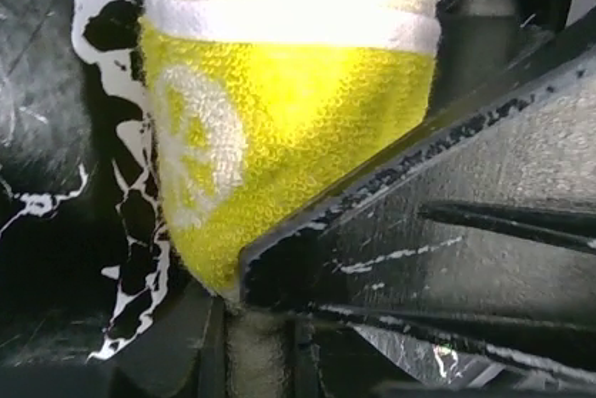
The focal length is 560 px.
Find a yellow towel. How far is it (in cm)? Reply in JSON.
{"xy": [291, 29], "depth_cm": 9.2}
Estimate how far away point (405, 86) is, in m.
0.105
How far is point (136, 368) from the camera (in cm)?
8.0
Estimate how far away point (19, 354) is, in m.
0.127
